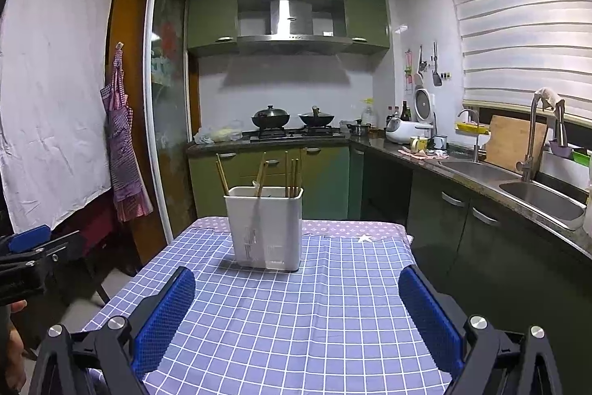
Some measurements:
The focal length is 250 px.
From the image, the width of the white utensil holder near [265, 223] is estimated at 0.142 m.
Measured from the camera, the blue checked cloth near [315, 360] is 0.292 m away.
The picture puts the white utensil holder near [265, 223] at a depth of 0.465 m.
